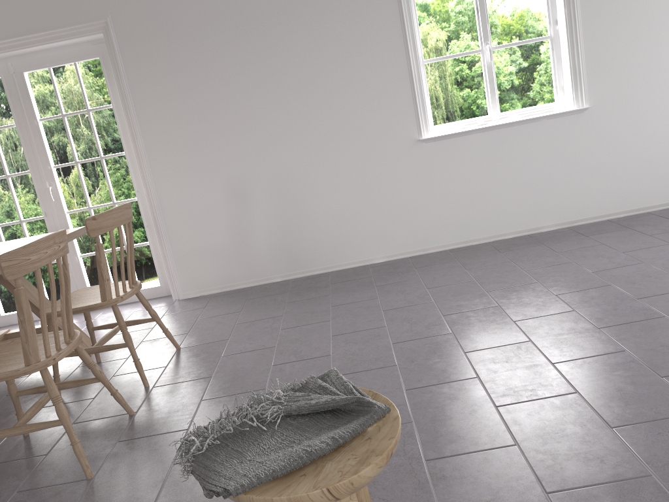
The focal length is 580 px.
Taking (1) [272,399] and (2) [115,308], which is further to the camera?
(2) [115,308]

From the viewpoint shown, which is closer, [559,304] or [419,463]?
[419,463]

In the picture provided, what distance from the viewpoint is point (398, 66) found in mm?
4126

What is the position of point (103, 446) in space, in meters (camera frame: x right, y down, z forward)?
(-0.96, 0.81, 2.40)

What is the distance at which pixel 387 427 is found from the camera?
4.04ft

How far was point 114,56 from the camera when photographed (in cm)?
410

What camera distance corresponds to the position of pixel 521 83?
172 inches

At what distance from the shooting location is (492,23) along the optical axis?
4266 mm

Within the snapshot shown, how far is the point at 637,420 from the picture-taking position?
6.17 ft

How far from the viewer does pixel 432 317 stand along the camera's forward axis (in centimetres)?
311

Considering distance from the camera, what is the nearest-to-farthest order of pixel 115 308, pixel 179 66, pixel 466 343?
1. pixel 466 343
2. pixel 115 308
3. pixel 179 66

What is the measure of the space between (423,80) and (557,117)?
3.31 ft

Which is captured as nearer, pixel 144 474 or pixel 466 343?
pixel 144 474

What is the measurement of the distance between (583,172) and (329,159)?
1.89 m

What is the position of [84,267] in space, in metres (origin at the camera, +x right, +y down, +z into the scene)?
(-2.01, 0.13, 4.65)

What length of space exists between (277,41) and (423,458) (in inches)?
124

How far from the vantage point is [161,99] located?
4.16m

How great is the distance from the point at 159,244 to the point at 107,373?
1.41 meters

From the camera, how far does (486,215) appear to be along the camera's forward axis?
437 cm

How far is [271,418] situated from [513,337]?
164 centimetres

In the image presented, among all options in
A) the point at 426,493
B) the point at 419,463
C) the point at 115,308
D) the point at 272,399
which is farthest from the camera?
the point at 115,308

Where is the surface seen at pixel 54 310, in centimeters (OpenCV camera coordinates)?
(-108, 23, 224)

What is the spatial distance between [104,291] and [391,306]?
1.57m
